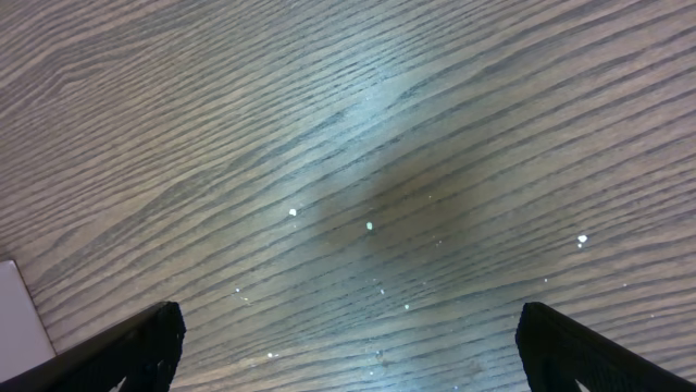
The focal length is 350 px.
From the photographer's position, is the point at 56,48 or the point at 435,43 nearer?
the point at 435,43

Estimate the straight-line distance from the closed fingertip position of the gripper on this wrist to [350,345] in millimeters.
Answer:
133

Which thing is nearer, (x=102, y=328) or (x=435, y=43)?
(x=435, y=43)

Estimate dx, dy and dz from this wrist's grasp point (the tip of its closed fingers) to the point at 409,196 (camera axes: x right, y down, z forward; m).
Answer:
(0.036, -0.034, 0.104)

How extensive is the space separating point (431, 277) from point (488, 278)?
0.03 metres

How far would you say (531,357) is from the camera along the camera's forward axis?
0.288 feet

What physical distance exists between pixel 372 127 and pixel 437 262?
0.279ft

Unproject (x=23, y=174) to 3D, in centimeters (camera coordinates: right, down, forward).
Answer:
(-20.9, -1.3, 22.7)

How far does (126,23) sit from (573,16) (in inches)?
9.66

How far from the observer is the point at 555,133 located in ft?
0.61

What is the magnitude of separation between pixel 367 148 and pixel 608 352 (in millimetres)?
148

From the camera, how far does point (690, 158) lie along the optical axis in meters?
0.18

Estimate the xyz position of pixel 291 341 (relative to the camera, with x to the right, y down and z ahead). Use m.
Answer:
(-0.033, 0.091, 0.219)

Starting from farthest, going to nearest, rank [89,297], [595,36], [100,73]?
[89,297], [100,73], [595,36]

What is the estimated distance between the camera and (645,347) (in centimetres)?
19.3

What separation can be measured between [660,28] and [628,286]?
13.3 centimetres

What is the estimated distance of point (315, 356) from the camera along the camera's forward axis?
0.718ft

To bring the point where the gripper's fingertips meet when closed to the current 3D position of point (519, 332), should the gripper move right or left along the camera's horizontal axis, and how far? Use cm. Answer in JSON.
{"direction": "right", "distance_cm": 4.7}

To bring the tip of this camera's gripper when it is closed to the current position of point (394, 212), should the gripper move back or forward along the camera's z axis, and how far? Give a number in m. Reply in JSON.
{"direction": "forward", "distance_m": 0.106}

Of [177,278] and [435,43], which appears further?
[177,278]

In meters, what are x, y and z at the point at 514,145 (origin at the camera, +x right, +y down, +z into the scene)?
(0.091, -0.026, 0.188)

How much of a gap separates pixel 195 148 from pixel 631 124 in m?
0.24

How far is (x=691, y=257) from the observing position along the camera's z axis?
0.18 m

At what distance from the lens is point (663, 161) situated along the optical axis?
18.0cm

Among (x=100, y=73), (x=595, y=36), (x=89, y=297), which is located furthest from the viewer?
(x=89, y=297)

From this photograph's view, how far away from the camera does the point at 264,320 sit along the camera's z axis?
22.0 cm

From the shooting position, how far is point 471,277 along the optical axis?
200mm
